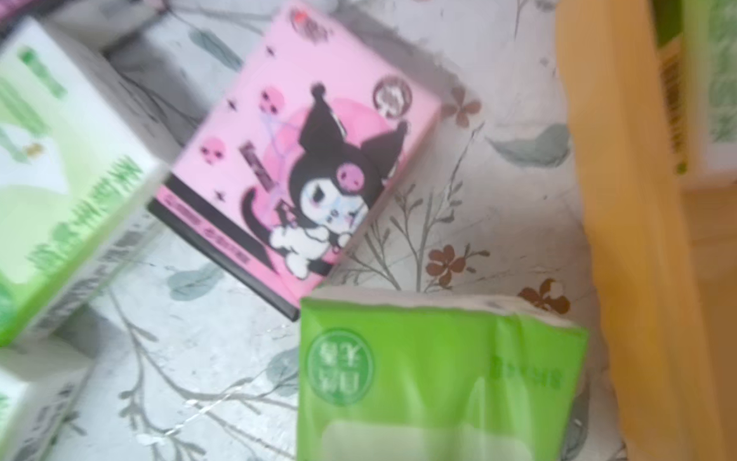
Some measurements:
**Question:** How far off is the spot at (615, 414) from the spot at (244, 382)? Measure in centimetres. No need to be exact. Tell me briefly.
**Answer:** Just about 13 cm.

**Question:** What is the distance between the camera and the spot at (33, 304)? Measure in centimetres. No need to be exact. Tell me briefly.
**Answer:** That's 13 cm.

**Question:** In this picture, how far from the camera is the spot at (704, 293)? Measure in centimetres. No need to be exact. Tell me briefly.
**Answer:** Somewhere near 13 cm.

